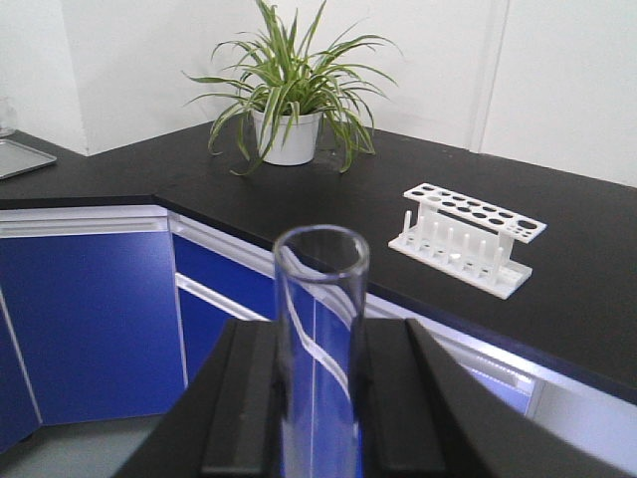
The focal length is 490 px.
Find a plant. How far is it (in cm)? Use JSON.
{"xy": [291, 82], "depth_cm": 108.7}
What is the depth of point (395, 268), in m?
0.815
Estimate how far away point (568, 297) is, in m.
0.761
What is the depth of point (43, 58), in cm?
115.4
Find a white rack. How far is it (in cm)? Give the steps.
Position in the image: (474, 254)
Opposite edges: (452, 275), (480, 200)
Size in pixels = √((480 - 452)² + (275 - 200)²) = 80 px
Physical size ≈ 13.8 cm
Distance = focal length · physical size / size in pixels = 490 · 13.8 / 80 = 84.5 cm
